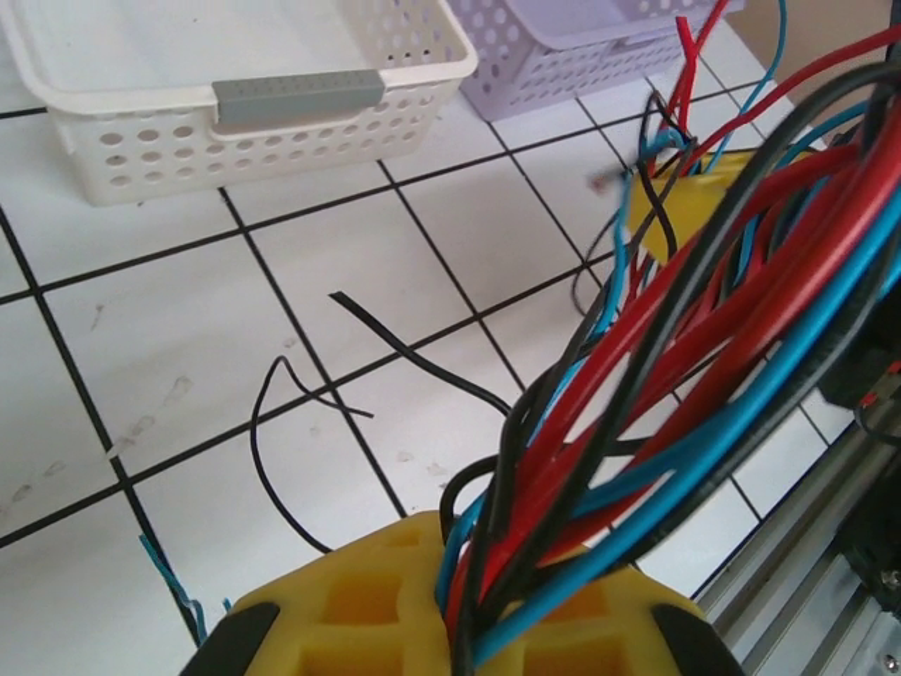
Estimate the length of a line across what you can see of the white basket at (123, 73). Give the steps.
True span ≈ 19.2 cm
Edge pixels: (45, 102), (442, 102)
Apparent span = 442 - 45 = 397 px
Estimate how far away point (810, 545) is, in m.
0.357
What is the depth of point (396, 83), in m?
0.271
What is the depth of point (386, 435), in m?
0.286
